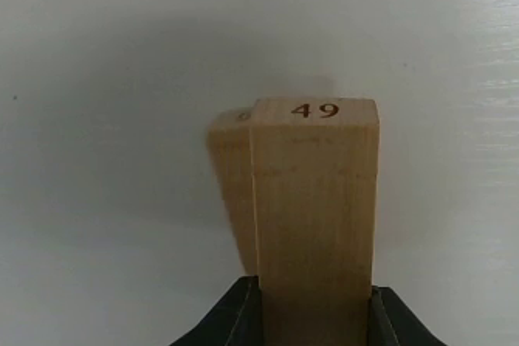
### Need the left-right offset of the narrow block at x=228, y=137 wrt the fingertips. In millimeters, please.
left 20 millimeters

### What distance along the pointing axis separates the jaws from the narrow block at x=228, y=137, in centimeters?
around 3.0 centimeters

